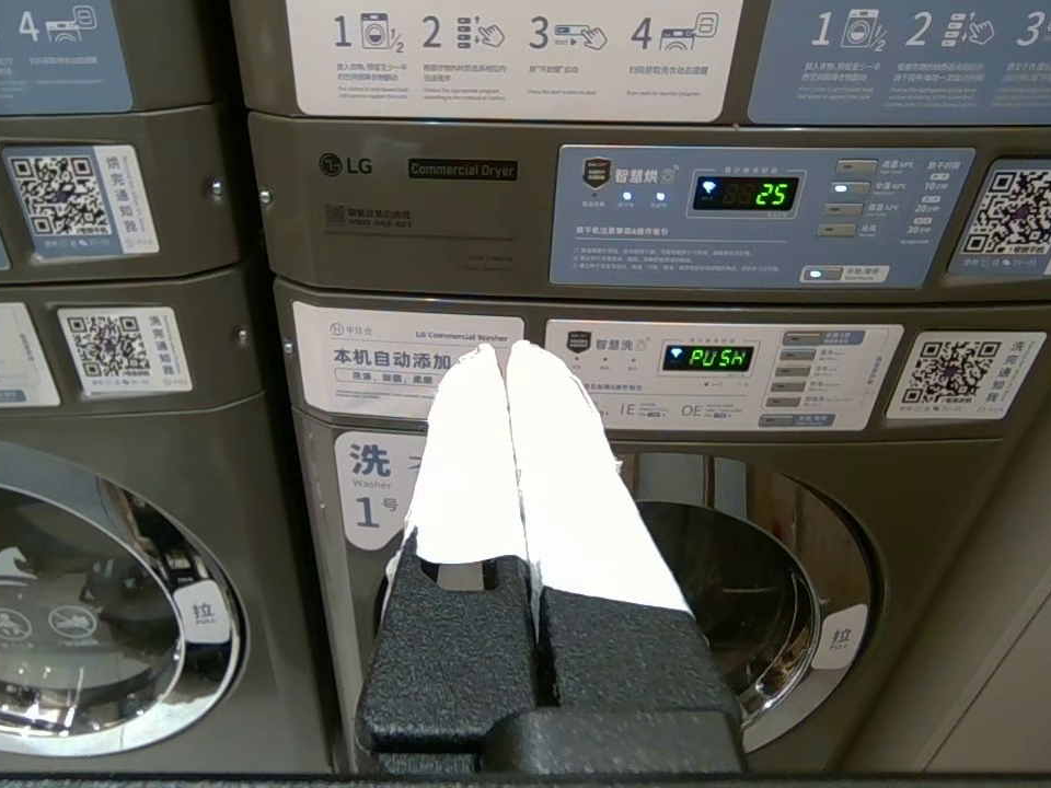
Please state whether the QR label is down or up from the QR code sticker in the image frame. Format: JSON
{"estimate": "down"}
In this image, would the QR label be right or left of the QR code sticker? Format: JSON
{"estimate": "left"}
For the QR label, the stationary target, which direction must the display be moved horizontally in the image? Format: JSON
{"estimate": "left"}
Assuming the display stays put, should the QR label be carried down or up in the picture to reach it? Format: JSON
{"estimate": "up"}
